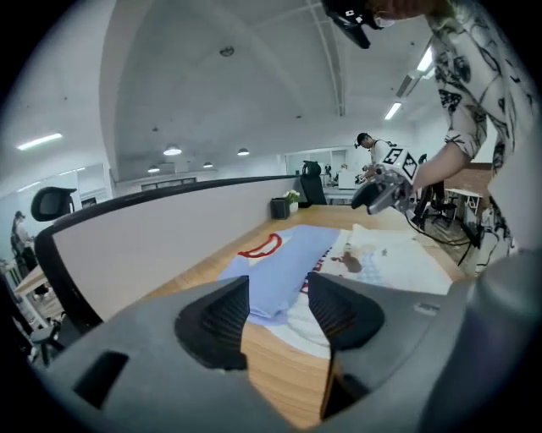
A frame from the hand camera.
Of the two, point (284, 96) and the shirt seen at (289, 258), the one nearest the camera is the shirt seen at (289, 258).
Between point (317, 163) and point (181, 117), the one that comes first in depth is point (317, 163).
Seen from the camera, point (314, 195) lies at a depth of 4.0 feet.
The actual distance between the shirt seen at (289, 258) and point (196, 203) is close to 1.1 feet.
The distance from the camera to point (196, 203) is 1.2 feet.
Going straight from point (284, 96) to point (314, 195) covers 12.3 feet.
